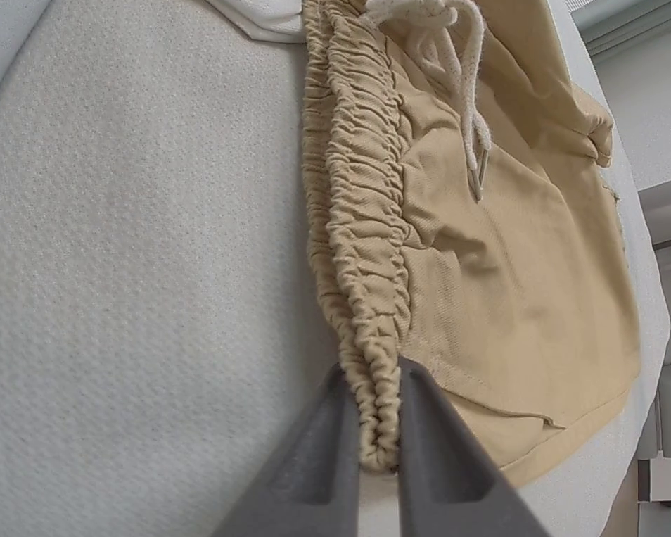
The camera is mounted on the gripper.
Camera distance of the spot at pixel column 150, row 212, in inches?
3 in
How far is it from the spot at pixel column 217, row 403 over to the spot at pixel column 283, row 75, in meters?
0.09 m
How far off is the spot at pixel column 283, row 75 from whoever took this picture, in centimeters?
10 cm
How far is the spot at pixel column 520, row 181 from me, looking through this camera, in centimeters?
19 cm
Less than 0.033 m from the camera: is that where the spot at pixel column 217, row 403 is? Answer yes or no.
no
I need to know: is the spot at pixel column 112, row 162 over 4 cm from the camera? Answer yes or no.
yes
